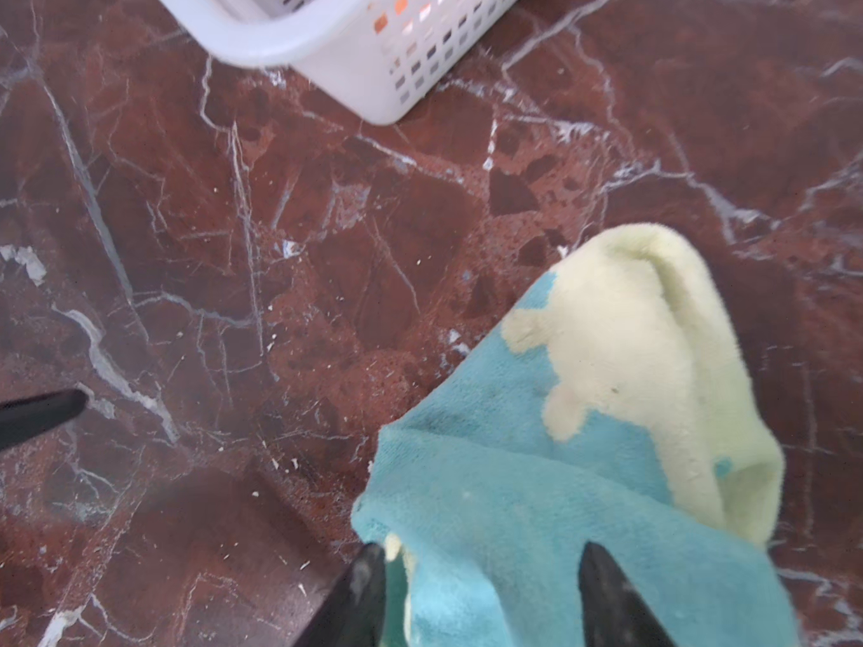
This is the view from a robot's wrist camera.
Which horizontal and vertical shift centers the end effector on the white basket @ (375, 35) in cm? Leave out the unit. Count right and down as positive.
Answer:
(-3.7, -10.4)
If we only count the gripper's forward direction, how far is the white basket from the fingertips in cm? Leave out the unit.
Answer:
13.7
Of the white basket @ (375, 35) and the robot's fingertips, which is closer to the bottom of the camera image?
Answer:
the robot's fingertips
